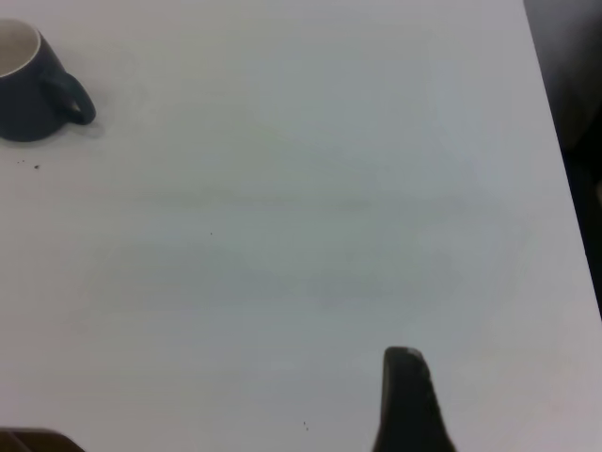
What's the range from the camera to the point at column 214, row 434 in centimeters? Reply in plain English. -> Its depth is about 43.9 cm.
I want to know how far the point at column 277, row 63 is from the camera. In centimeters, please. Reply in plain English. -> 63.1 cm, roughly.
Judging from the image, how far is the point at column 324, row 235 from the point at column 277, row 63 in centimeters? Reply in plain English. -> Around 22.1 cm.
